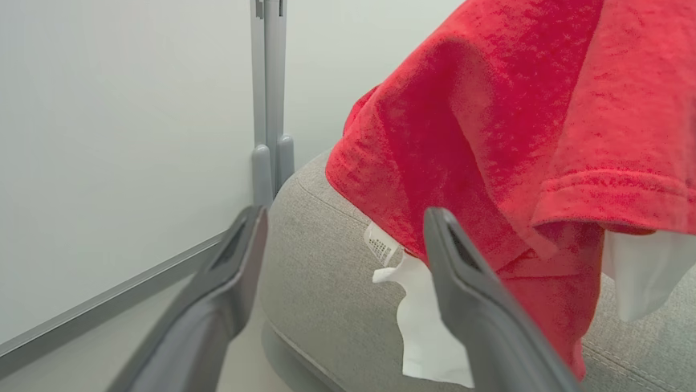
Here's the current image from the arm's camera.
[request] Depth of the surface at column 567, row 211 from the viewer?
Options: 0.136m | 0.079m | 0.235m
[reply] 0.136m
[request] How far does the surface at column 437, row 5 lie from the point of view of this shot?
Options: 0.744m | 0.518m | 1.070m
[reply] 1.070m
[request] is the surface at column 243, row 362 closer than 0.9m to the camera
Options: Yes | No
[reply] Yes
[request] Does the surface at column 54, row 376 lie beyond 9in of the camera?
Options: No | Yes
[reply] Yes
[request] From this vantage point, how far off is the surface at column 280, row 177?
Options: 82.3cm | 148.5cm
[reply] 82.3cm
